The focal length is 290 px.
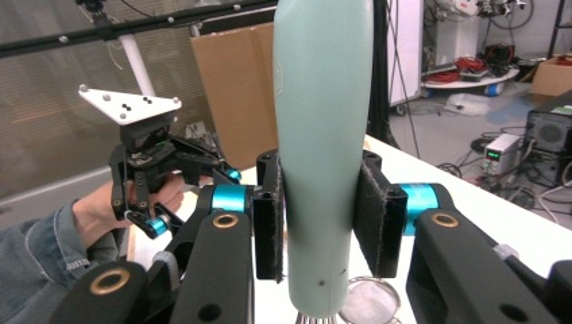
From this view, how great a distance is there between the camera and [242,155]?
2057 millimetres

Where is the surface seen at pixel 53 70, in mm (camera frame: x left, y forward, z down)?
(1681, 2099, -659)

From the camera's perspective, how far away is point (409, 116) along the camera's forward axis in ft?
7.890

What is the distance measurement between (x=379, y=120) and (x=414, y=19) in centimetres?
119.6

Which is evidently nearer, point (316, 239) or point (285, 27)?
point (285, 27)

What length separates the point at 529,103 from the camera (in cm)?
219.9

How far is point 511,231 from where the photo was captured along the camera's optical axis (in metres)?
0.390

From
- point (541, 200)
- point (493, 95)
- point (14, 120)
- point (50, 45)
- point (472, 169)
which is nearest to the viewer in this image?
point (50, 45)

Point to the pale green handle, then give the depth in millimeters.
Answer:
(321, 135), 82 millimeters

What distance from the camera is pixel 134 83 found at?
2.329 metres

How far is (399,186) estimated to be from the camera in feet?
0.267

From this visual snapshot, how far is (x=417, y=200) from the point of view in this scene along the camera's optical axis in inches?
3.19

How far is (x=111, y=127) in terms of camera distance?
2384 millimetres

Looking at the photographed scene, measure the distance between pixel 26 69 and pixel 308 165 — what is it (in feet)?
8.991

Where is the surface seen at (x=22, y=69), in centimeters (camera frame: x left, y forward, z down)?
(183.2, 202.2, -64.3)

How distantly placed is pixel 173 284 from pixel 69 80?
2697 millimetres

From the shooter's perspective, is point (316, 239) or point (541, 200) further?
point (541, 200)

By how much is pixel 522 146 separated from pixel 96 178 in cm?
286.8
